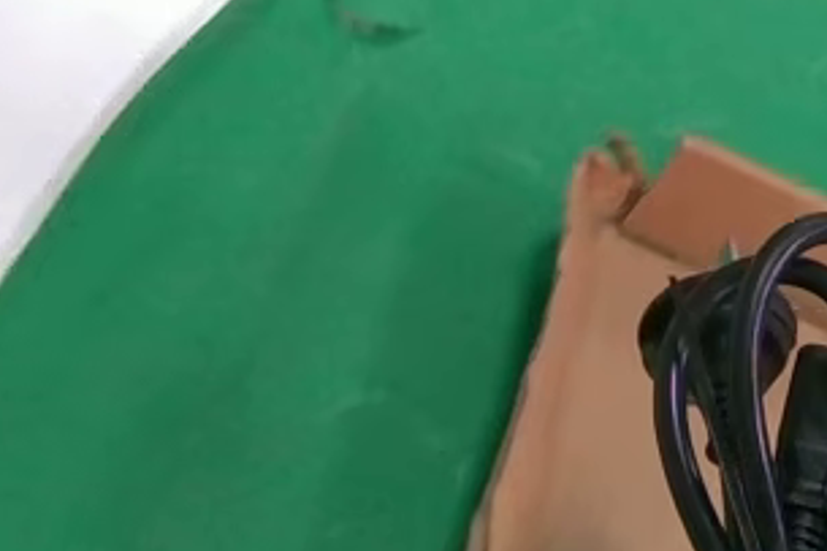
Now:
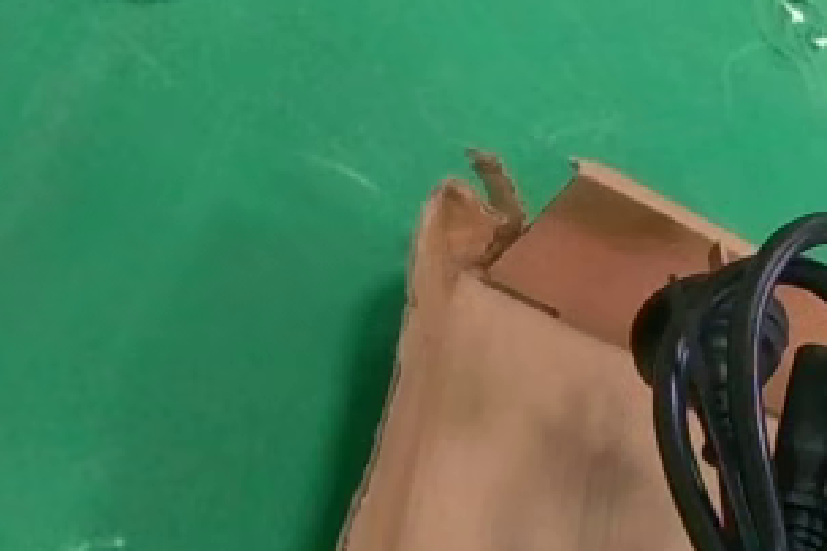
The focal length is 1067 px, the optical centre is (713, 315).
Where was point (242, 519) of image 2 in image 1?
[457, 387]
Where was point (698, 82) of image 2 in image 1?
[788, 87]
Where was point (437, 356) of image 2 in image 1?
[588, 284]
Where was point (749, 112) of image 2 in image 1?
out of view
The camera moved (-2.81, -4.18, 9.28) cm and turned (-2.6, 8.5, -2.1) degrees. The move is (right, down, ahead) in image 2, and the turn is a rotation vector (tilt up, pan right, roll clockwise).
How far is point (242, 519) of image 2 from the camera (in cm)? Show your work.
Match in image 1: (457, 387)
Lens distortion: small
With the camera's turn undone = (457, 387) rotated by (2.6, -8.5, 2.1) degrees = (281, 328)
Shift in y = 328 - 519 = -191 px
Pixels from centre = 328 - 315 = 13 px
Depth = (focal length * move down - pixels from centre * move ahead) / shift = (1067 * (-4.18) - 13 * 9.28) / (-191) = (-4460.06 - 120.64) / (-191) = -4580.7 / (-191) = 24.0 cm
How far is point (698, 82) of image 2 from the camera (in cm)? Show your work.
Match in image 1: (788, 87)
Lens distortion: small
With the camera's turn undone = (788, 87) rotated by (2.6, -8.5, 2.1) degrees = (639, 36)
Shift in x = 639 - 698 = -59 px
Pixels from centre = 639 - 713 = -74 px
Depth = (focal length * move right - pixels from centre * move ahead) / shift = (1067 * (-2.81) - (-74) * 9.28) / (-59) = (-2998.27 - (-686.72)) / (-59) = -2311.55 / (-59) = 39.2 cm
